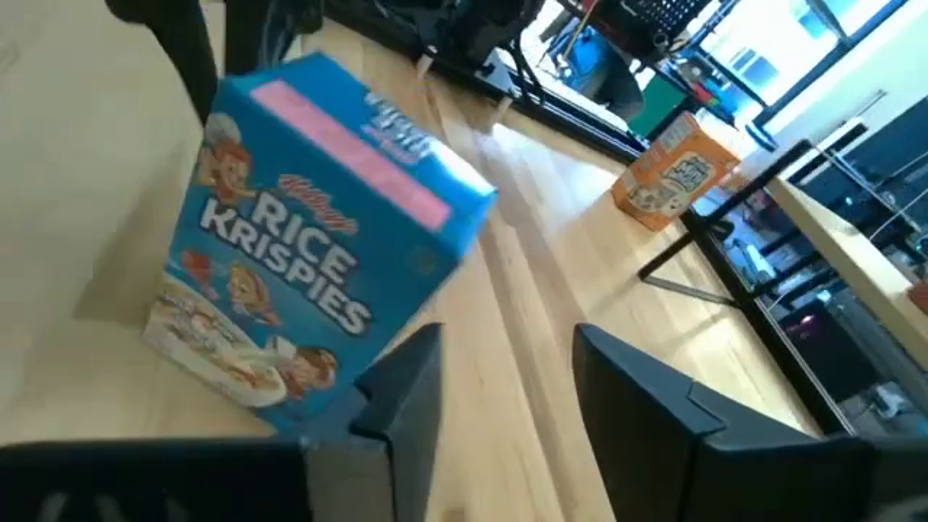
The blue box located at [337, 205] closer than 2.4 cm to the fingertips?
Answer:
Nope.
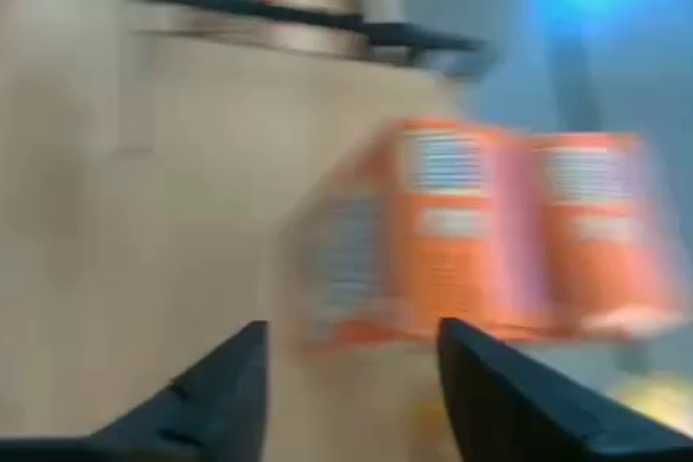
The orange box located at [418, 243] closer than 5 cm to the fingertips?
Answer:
Nope.
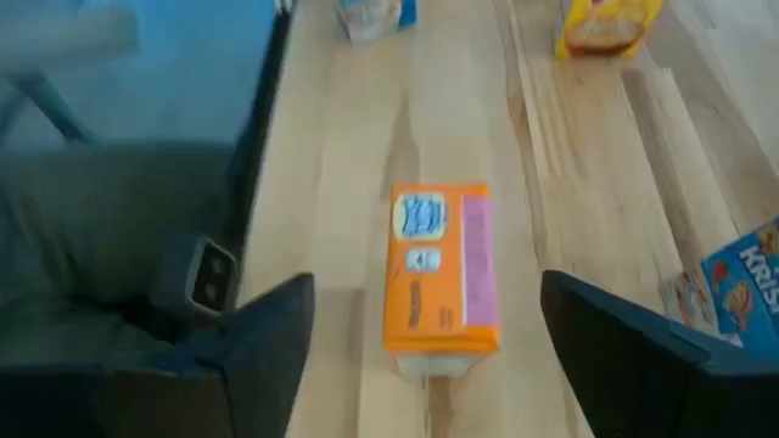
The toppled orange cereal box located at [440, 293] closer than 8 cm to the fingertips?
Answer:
Yep.
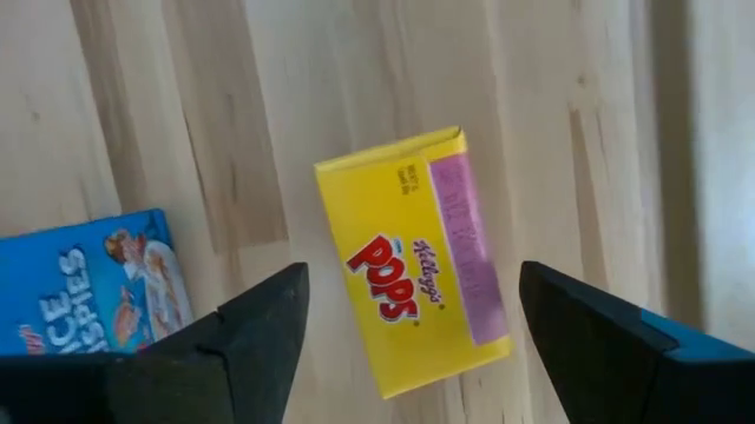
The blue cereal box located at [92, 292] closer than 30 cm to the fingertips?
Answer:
Yep.
